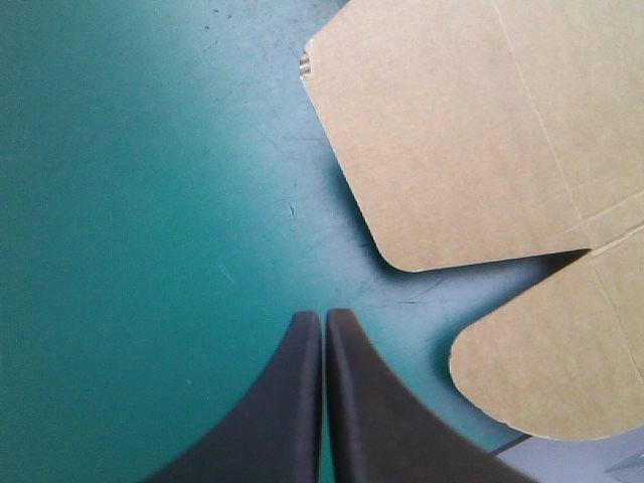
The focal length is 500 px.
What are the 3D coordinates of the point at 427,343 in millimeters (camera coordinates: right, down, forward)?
(60, 70, 277)

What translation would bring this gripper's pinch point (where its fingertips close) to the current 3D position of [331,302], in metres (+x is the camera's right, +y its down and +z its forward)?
(0.006, 0.018, 0.165)

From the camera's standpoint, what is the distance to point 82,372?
11.34 inches

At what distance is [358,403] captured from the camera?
7.7 cm

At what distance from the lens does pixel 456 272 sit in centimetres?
28.3

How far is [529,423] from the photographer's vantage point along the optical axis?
25.6 cm

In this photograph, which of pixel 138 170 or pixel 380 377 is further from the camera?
pixel 138 170

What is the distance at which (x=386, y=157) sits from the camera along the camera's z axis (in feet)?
0.823

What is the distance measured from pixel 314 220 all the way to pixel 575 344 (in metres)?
0.151

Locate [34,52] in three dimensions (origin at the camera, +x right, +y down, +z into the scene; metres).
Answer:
(-0.184, -0.106, 0.326)

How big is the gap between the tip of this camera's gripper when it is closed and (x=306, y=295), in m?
0.167

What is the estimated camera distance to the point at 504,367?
10.24 inches

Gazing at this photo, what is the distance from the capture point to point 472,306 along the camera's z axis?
0.914 ft

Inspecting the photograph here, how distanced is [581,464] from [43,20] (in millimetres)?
415

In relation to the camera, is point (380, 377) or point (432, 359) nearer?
point (380, 377)

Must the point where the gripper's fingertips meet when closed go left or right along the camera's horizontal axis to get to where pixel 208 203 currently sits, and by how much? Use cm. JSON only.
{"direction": "left", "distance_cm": 6.8}

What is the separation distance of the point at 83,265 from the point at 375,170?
0.184 meters

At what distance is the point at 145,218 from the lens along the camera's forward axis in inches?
11.89

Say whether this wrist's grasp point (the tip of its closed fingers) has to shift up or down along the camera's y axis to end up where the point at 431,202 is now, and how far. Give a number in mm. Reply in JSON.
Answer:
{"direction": "up", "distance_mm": 39}

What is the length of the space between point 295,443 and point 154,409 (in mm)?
245

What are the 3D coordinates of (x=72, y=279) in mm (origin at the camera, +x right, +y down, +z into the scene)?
(-146, 37, 299)

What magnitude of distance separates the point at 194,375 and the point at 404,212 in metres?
0.149

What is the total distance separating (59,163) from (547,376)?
1.002ft

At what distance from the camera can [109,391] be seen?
28.5cm

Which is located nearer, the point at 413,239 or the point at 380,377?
the point at 380,377
